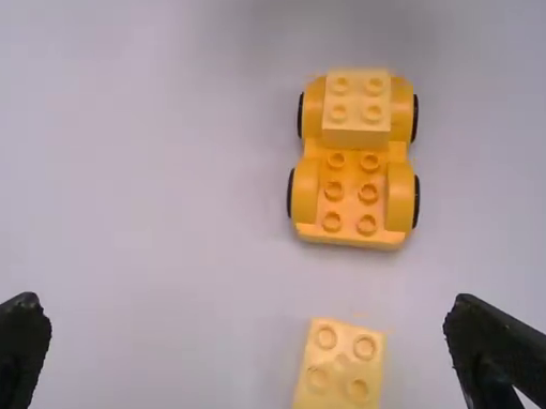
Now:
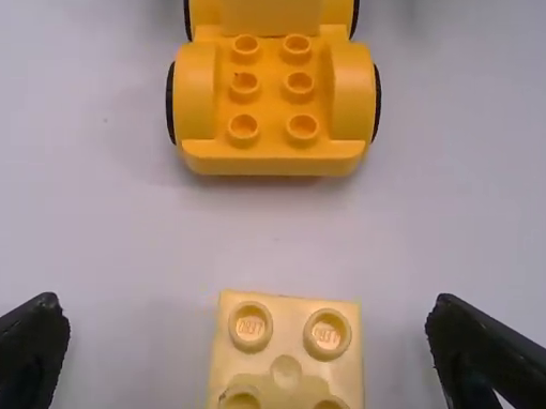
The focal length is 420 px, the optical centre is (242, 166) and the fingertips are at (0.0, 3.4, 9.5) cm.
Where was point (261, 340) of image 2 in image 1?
[331, 345]
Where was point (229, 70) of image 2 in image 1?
[326, 177]
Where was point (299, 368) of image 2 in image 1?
[348, 362]
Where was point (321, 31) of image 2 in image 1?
[389, 146]
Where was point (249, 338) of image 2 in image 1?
[325, 343]
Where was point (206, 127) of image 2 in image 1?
[310, 217]
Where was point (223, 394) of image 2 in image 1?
[310, 368]
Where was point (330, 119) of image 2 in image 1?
[385, 216]
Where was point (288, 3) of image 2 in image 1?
[365, 138]
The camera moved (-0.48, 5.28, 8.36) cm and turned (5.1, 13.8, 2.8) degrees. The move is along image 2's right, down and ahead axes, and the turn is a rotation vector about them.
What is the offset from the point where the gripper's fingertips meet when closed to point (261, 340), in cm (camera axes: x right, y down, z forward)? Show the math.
In image 1: (331, 345)
Lens distortion: small
With the camera's turn undone = (331, 345) rotated by (-5.1, -13.8, -2.8) degrees = (240, 384)
Parallax in y = 384 - 340 = 44 px
Pixels from centre = 384 - 166 = 218 px
Depth = (focal length · move down - pixels from centre · move ahead) / parallax = (420 · 5.28 - 218 · 8.36) / 44 = (2217.6 - 1822.48) / 44 = 395.12 / 44 = 9.0 cm
Right of the camera = (x - centre x) · depth / focal length = (261 - 242) · 9.0 / 420 = 0.4 cm
Down from the camera = (y - centre y) · depth / focal length = (340 - 166) · 9.0 / 420 = 3.7 cm
Offset = (right, down, depth) - fingertips = (0.4, 3.7, 9.0) - (0.0, 3.4, 9.5) = (0.4, 0.3, -0.5) cm
Between the fingers? yes
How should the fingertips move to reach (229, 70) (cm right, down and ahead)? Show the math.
In image 1: (326, 177)
Lens distortion: small
With the camera's turn undone = (326, 177) rotated by (-5.1, -13.8, -2.8) degrees = (225, 213)
Parallax in y = 213 - 70 = 143 px
Pixels from centre = 213 - 166 = 47 px
Depth = (focal length · move down - pixels from centre · move ahead) / parallax = (420 · 5.28 - 47 · 8.36) / 143 = (2217.6 - 392.92) / 143 = 1824.68 / 143 = 12.8 cm
Right of the camera = (x - centre x) · depth / focal length = (229 - 242) · 12.8 / 420 = -0.4 cm
Down from the camera = (y - centre y) · depth / focal length = (70 - 166) · 12.8 / 420 = -2.9 cm
Offset = (right, down, depth) - fingertips = (-0.4, -2.9, 12.8) - (0.0, 3.4, 9.5) = (-0.4, -6.3, 3.3) cm
Between the fingers? no
